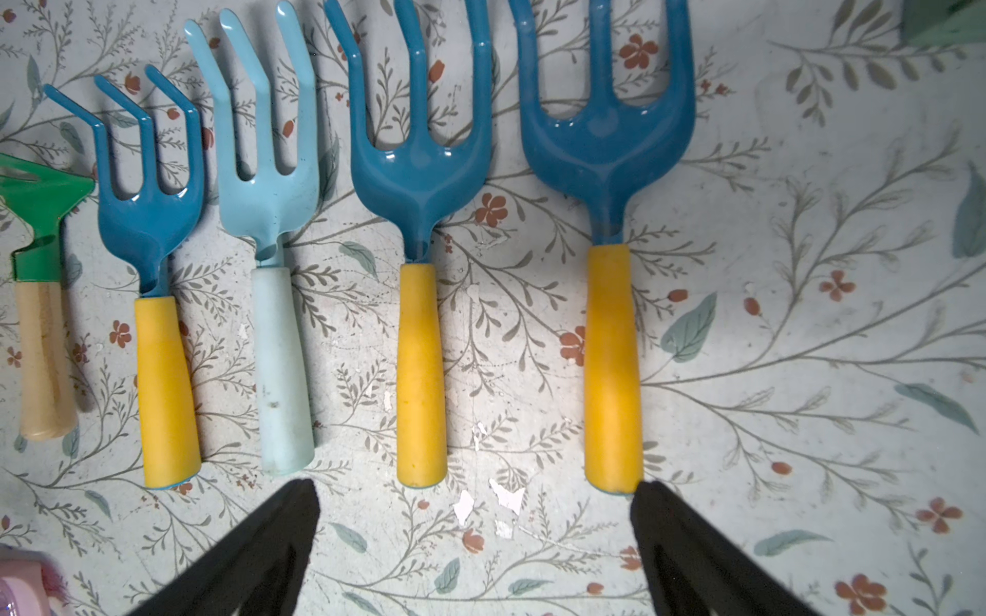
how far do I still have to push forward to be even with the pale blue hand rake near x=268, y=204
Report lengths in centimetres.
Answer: 12.8 centimetres more.
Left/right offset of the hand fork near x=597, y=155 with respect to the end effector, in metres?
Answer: Just about 0.051 metres to the right.
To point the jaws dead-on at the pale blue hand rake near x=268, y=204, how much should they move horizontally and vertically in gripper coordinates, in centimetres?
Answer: It's 11.6 centimetres to the left and 4.8 centimetres up.
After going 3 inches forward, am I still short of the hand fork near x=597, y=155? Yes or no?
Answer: Yes.
